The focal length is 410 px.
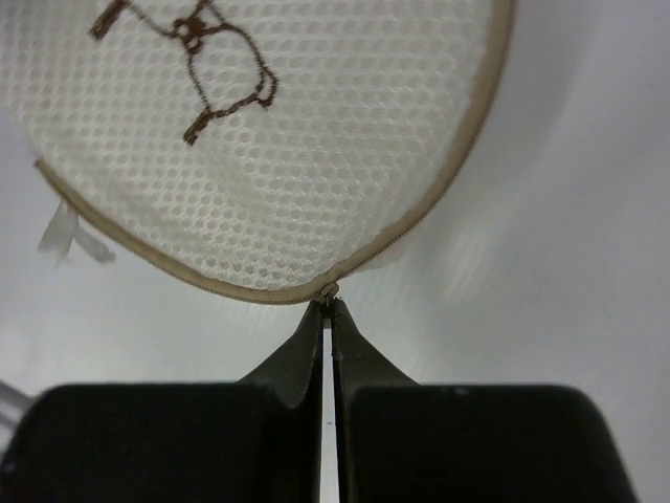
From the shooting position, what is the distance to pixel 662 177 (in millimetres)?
186

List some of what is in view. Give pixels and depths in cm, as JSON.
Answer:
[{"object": "laundry bag", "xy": [263, 137], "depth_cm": 12.7}]

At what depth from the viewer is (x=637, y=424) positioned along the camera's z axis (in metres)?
0.206

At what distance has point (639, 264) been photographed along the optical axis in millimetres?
194

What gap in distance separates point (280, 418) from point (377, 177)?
9.8cm

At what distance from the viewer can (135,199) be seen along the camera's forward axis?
13.6cm

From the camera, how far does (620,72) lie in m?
0.183

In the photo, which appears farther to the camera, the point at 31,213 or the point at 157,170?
the point at 31,213

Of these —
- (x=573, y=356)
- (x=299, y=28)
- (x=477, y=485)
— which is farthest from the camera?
(x=573, y=356)

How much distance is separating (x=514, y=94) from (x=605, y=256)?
0.293 ft

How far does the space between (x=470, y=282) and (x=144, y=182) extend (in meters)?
0.159

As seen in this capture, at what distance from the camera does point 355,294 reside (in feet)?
0.741

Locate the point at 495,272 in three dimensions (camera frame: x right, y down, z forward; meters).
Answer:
(0.083, 0.010, 0.208)

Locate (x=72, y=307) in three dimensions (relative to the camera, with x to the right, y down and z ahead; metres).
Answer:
(-0.172, 0.036, 0.268)

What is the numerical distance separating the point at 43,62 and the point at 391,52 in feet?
0.356

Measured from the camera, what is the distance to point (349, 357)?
0.093 m

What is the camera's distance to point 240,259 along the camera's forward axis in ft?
0.454

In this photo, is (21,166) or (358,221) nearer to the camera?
(358,221)
